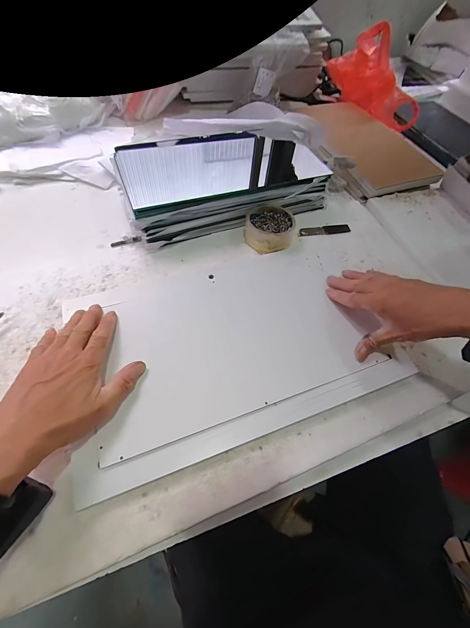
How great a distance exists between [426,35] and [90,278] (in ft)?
4.877

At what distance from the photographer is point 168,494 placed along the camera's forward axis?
28.5 cm

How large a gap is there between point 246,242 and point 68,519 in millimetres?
437

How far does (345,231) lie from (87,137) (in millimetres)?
631

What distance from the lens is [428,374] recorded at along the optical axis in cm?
38.4

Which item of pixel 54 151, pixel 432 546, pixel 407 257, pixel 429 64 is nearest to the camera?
pixel 432 546

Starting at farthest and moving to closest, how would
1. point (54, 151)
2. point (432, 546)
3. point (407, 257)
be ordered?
point (54, 151) > point (407, 257) > point (432, 546)

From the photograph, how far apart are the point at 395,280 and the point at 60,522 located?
1.477 feet

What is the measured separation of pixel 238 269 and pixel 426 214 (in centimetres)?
44.1

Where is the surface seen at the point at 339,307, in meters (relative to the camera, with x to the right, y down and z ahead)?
(0.159, -0.010, 0.421)

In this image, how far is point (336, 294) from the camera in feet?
1.370

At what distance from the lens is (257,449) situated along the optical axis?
31.3 centimetres

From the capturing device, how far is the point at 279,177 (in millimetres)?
1554

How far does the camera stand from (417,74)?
1125mm

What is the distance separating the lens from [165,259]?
46.4cm

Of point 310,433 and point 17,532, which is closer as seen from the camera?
point 17,532

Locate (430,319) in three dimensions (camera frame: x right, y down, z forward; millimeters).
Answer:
(211, 6, 299)

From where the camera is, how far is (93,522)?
26.5cm

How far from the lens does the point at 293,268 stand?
1.510 ft

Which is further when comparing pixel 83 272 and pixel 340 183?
pixel 340 183

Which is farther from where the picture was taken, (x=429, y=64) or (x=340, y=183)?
(x=429, y=64)

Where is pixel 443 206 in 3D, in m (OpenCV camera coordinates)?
(0.460, -0.237, 0.609)

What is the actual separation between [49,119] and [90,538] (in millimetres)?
785
